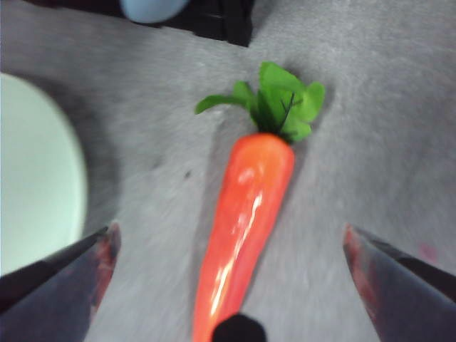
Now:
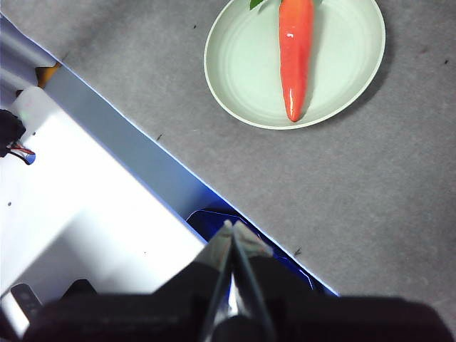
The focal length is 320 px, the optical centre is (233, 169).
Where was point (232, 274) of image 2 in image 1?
on the gripper
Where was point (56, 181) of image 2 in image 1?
out of view
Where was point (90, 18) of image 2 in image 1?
out of view
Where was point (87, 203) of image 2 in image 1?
out of view
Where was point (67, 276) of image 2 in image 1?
out of view
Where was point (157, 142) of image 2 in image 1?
out of view
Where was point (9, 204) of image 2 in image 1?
out of view
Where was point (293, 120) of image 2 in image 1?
out of view
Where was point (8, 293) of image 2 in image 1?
out of view
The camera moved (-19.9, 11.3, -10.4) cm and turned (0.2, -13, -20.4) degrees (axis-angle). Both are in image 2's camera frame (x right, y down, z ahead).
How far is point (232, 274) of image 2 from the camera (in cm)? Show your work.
Same point in image 1: it moves with the camera, so can't triangulate
Depth by eye: about 11.9 cm
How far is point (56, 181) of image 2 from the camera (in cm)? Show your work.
Same point in image 1: out of view, so can't triangulate
Depth by eye: about 42.9 cm
